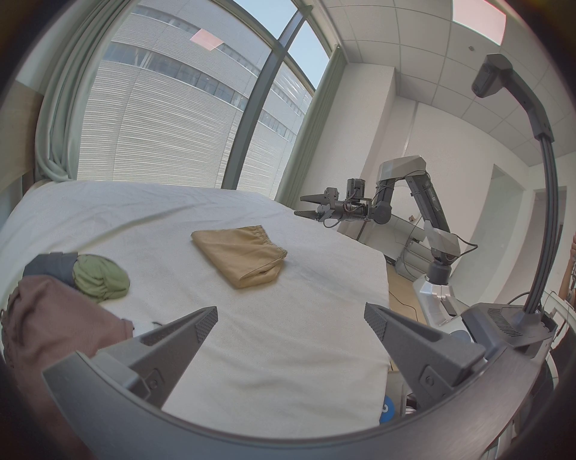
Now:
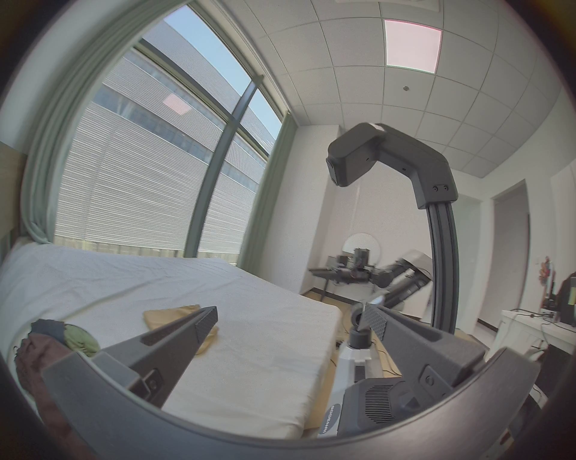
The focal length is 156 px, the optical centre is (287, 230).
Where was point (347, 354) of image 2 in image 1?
[427, 288]
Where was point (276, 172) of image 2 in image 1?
[323, 107]
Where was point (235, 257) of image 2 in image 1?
[273, 195]
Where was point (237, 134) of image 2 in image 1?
[283, 61]
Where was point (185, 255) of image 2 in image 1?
[224, 187]
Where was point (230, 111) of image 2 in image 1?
[276, 38]
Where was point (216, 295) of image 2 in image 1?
[268, 223]
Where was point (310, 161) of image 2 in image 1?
[361, 100]
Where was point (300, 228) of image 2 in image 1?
[344, 170]
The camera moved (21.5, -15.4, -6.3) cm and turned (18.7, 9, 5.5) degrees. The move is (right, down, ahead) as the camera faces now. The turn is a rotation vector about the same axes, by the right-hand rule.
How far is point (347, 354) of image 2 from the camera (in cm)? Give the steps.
Same point in image 1: (427, 288)
Lens distortion: too large to triangulate
Estimated depth ≈ 42.1 cm
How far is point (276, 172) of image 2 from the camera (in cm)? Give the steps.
Same point in image 1: (323, 107)
Lens distortion: too large to triangulate
Estimated depth ≈ 235.9 cm
